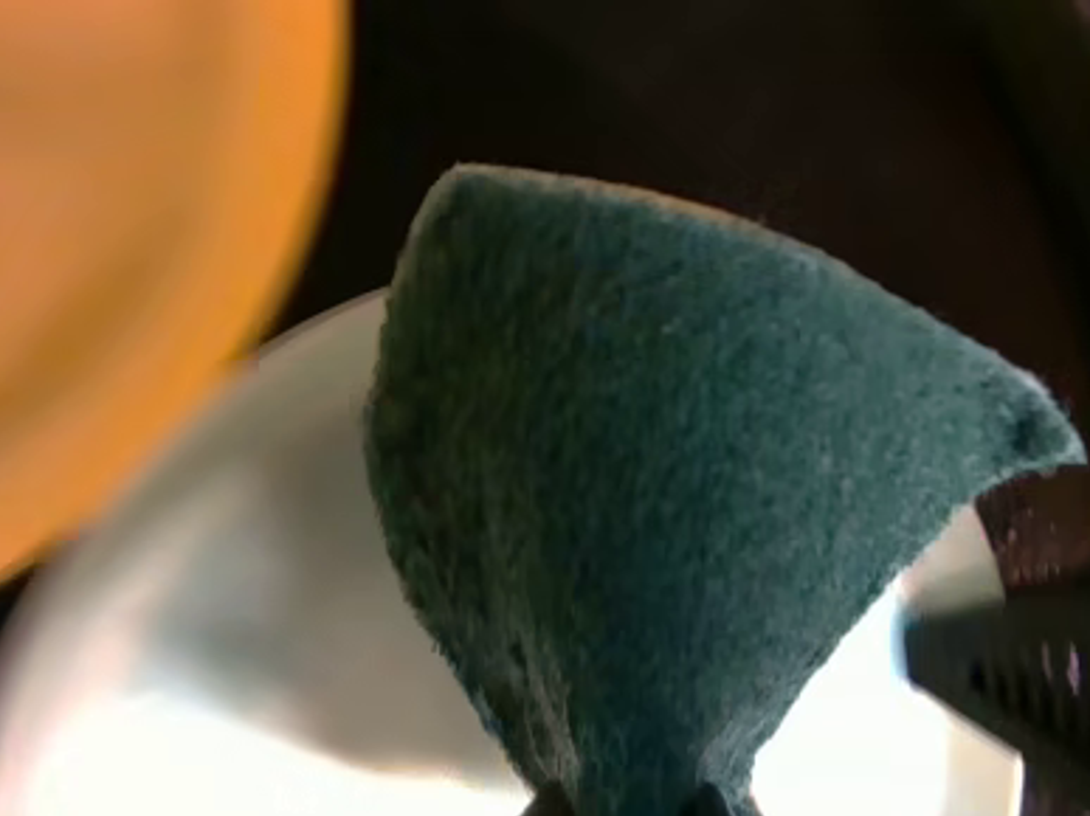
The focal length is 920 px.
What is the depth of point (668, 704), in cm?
8.5
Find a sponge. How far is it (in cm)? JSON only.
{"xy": [685, 434], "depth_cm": 8.6}
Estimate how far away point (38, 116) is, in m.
0.121
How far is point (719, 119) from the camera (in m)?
0.178
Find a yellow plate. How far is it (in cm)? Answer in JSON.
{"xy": [29, 173], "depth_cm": 12.1}
